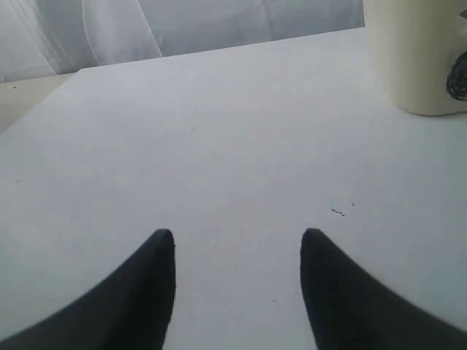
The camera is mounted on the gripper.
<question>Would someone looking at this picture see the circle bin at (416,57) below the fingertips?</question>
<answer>No.</answer>
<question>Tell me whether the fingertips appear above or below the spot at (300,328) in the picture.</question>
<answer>In the picture, the fingertips are above the spot at (300,328).</answer>
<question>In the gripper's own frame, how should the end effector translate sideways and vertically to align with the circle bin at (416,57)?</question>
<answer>Move the gripper 18 centimeters right and 4 centimeters up.</answer>
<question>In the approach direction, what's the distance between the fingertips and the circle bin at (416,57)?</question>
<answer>Roughly 27 centimeters ahead of the tips.</answer>
